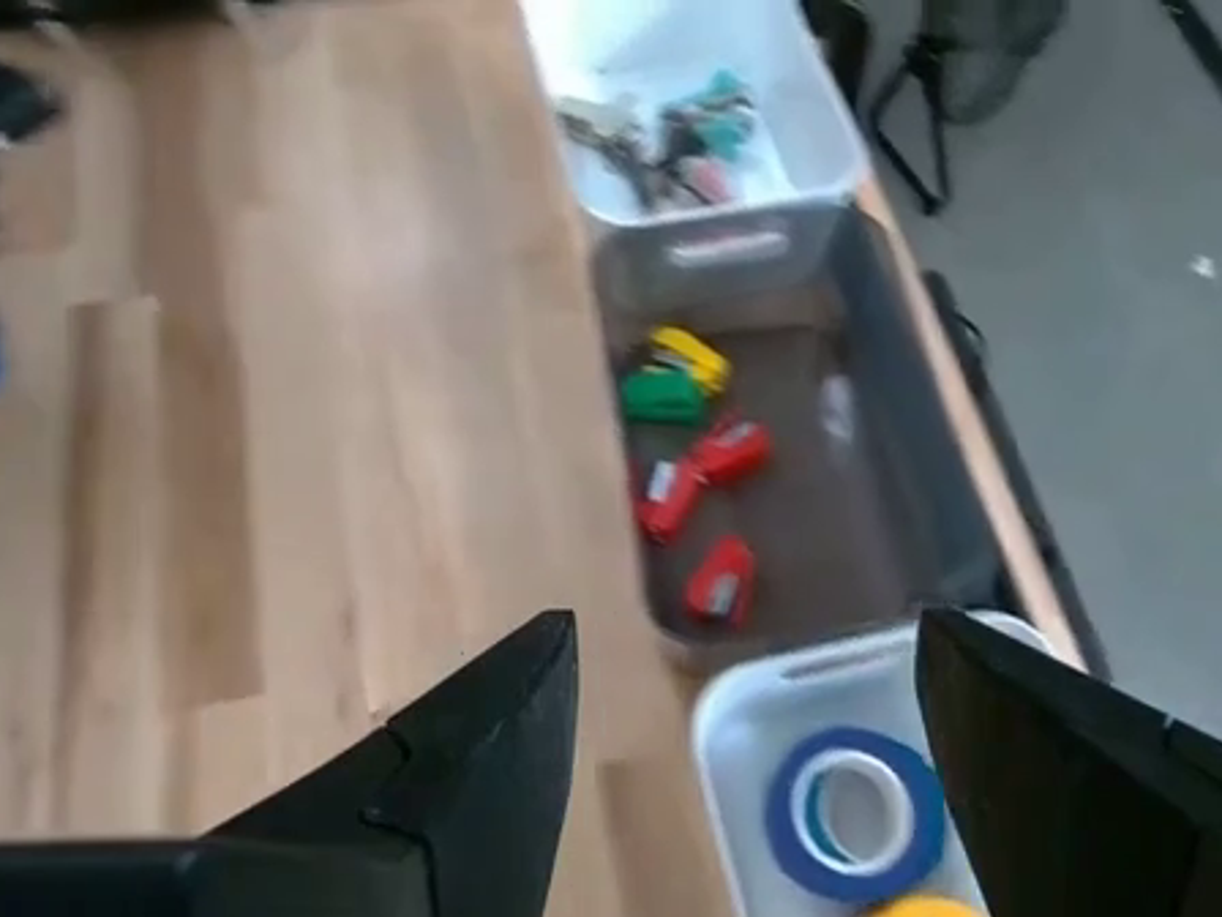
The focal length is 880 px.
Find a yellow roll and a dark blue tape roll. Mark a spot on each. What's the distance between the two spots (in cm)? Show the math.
Yellow roll: at (917, 915), depth ≈ 30.4 cm
Dark blue tape roll: at (857, 888), depth ≈ 32.9 cm
Gap across the image ≈ 1.6 cm
Depth gap = 32.9 − 30.4 = 2.5 cm
Total distance = √(gap across the image² + depth gap²) = √(1.6² + 2.5²) = 3.0 cm
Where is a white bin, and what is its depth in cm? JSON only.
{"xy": [639, 50], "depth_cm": 53.9}
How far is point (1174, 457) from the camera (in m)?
1.473
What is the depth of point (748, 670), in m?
0.316
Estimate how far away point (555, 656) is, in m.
0.091
